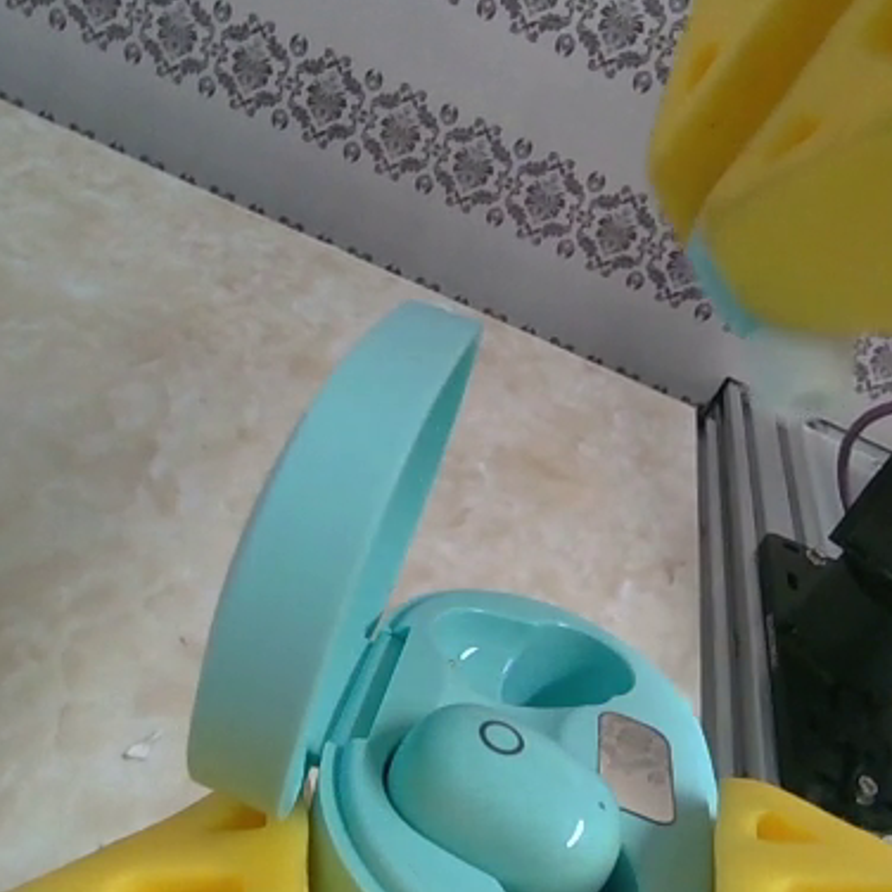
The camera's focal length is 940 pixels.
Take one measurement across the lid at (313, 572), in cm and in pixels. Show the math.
Actual size ~ 4.8 cm
Edges: (224, 791), (424, 304)
Size in the image = sqrt((424 - 224)**2 + (791 - 304)**2) = 526 px
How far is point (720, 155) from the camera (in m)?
0.10
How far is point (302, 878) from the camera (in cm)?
7.2
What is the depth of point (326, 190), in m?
0.73
